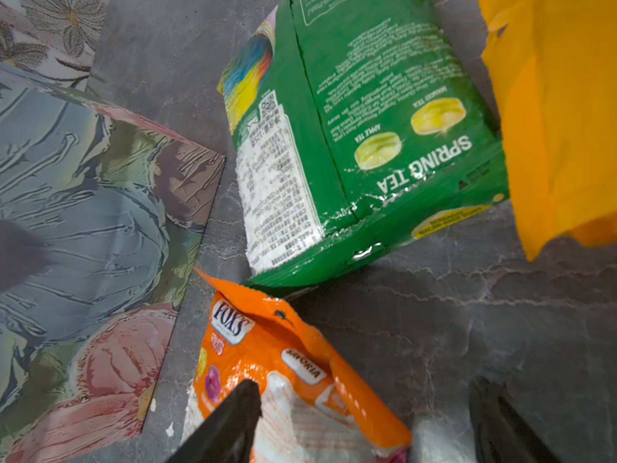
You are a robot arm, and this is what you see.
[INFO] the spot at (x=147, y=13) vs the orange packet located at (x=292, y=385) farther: spot at (x=147, y=13)
